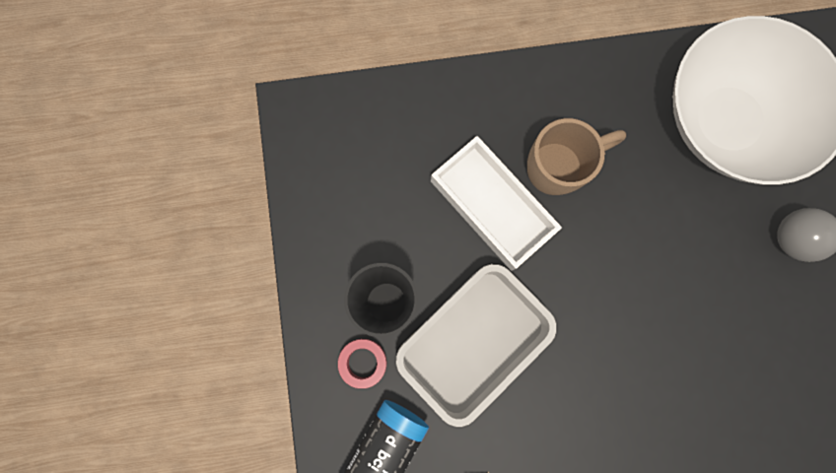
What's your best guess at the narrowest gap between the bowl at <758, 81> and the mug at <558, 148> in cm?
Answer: 5.3
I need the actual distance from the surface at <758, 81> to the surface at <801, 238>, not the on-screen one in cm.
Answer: 19.0
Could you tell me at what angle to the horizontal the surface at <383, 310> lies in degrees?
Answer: 0
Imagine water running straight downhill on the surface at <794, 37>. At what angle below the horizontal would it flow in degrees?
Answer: 73
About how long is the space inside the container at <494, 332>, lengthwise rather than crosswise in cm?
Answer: 13.7
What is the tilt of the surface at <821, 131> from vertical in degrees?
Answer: 27
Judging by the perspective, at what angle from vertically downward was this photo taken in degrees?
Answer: 8
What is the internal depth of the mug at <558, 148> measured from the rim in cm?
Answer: 5.8
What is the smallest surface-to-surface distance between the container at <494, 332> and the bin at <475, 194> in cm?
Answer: 1.0
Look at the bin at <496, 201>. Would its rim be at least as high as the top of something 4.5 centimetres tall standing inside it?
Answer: No.
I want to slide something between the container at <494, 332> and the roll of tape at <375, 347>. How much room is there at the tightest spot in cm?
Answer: 1.2
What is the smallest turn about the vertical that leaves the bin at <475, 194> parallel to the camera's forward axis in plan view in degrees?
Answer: 43
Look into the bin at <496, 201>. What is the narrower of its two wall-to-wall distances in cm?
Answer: 5.7
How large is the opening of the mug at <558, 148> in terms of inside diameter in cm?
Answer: 6.3
